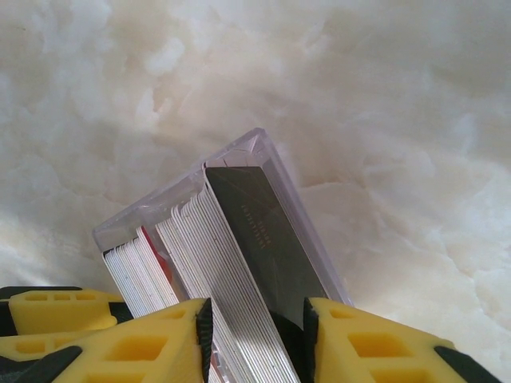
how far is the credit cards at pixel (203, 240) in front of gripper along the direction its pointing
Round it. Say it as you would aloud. two centimetres
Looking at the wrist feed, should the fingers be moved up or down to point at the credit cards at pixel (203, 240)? up
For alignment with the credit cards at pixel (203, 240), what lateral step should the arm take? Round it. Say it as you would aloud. left: two centimetres
